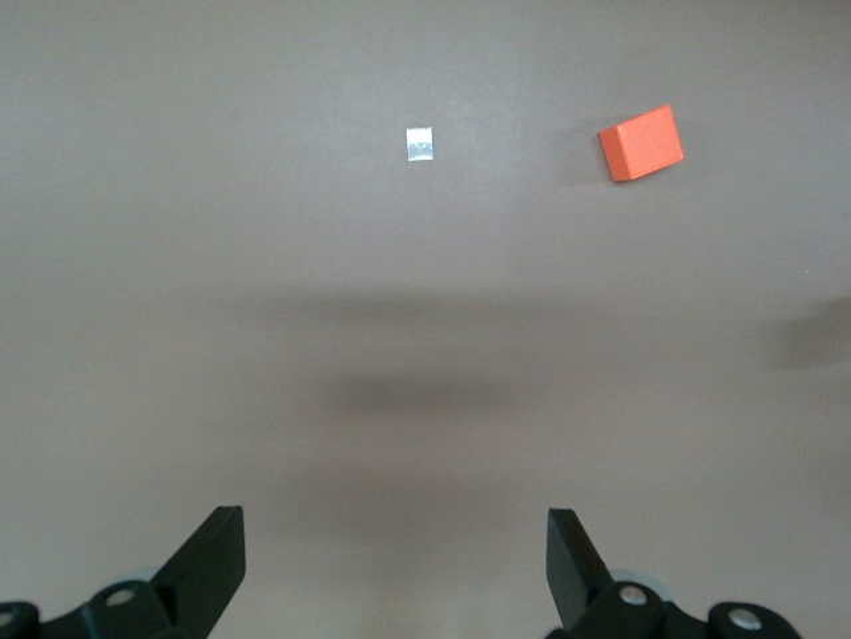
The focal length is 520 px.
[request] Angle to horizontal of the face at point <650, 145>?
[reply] 1°
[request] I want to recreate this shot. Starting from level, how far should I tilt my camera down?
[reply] 78°
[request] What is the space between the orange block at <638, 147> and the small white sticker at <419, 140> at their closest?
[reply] 15.5 centimetres
